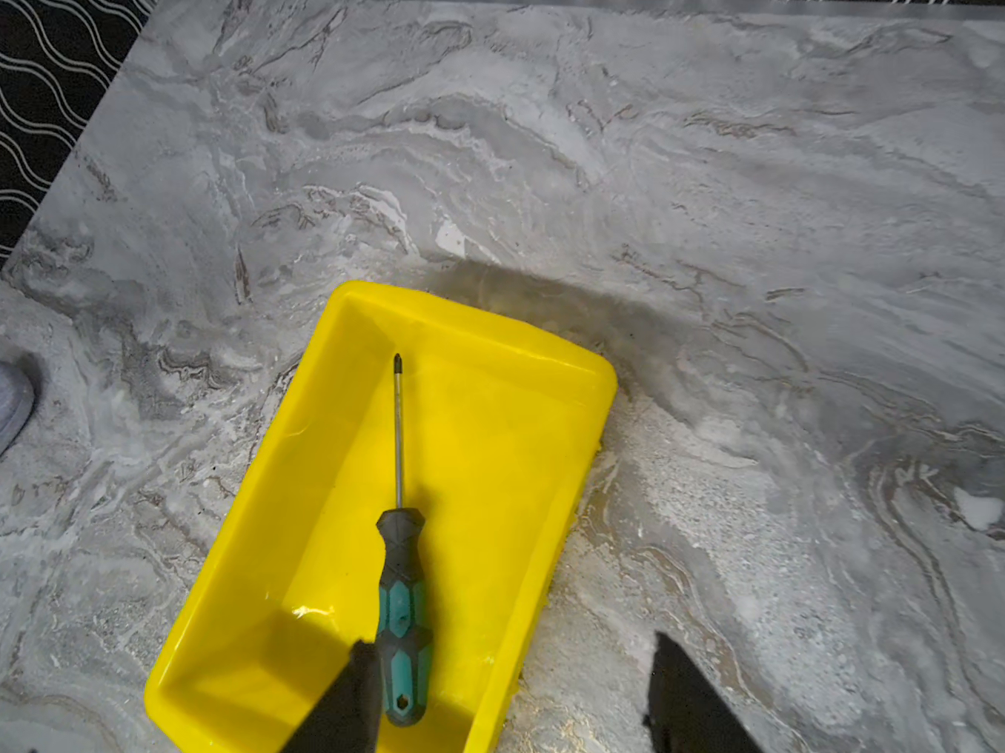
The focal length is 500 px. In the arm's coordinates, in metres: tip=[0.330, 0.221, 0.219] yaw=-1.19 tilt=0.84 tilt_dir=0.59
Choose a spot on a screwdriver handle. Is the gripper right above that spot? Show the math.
Screwdriver handle: at (405, 636)
Spot straight below the gripper: (597, 609)
Error right in the picture ~ -0.102 m
Error up in the picture ~ -0.011 m
Picture right, in the arm's axes = (cos(yaw), sin(yaw)) = (cos(-1.19), sin(-1.19)) = (0.372, -0.928)
Picture up, in the arm's axes = (-sin(yaw), cos(yaw)) = (0.928, 0.372)
Move = error right * picture right + error up * picture up = -0.102 * (0.372, -0.928) + (-0.011) * (0.928, 0.372) = (-0.048, 0.091) m
Goal = tip + move = (0.330, 0.221) + (-0.048, 0.091) = (0.282, 0.312) m
Distance to move = sqrt((-0.048)**2 + 0.091**2) = 0.103 m
Lined up (within 0.02 m)? 0.103 >= 0.02, so no
